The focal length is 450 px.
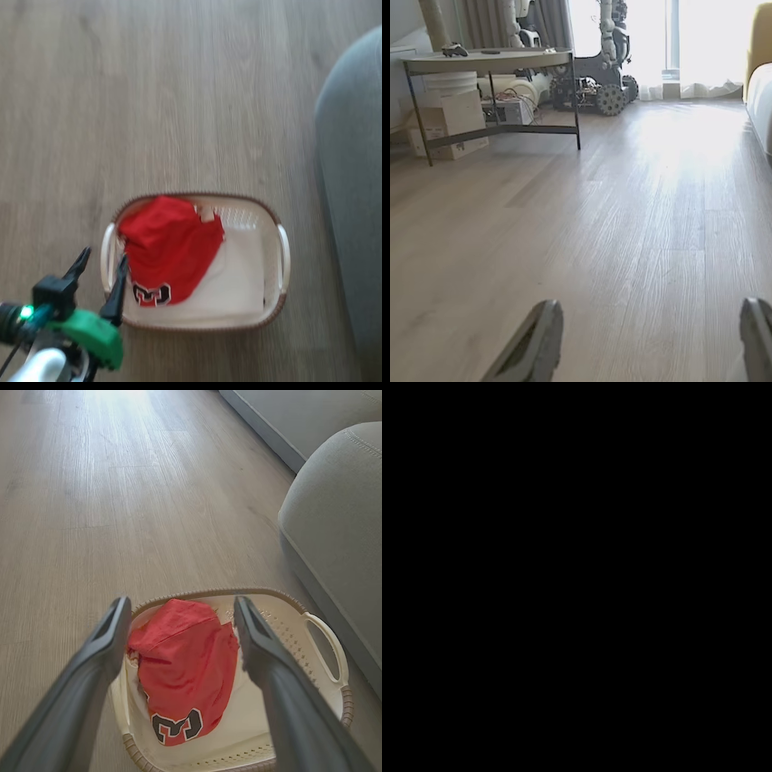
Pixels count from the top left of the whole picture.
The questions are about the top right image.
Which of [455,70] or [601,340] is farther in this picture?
[455,70]

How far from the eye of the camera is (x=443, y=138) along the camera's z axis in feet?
7.818

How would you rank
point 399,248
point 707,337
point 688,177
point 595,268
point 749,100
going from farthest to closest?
point 749,100 > point 688,177 > point 399,248 > point 595,268 > point 707,337

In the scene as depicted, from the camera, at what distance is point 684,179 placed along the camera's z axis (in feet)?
6.169

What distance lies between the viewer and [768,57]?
273.3 cm

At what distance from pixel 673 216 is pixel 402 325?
34.70 inches

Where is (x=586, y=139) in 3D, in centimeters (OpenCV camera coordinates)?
(4.2, -28.9, 270.5)

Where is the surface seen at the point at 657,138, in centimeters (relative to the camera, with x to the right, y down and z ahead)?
(44.6, -29.6, 262.8)

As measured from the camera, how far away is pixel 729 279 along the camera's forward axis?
1.113 metres

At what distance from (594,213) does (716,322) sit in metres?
0.737

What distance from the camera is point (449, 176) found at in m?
2.211

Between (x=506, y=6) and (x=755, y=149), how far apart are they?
2.025m

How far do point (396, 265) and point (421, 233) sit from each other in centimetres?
23.1

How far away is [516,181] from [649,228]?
2.588 feet

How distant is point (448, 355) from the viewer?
37.63 inches

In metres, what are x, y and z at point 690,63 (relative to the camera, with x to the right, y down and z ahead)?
(0.939, -1.079, 3.905)

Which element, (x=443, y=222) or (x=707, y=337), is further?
(x=443, y=222)

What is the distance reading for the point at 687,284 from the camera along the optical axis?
111.1cm

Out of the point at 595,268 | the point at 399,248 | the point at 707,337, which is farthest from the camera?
the point at 399,248

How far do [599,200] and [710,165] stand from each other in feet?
2.042

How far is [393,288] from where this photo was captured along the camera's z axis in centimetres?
125.7

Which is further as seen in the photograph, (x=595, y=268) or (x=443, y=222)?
(x=443, y=222)

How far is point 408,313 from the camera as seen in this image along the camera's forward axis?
1130mm
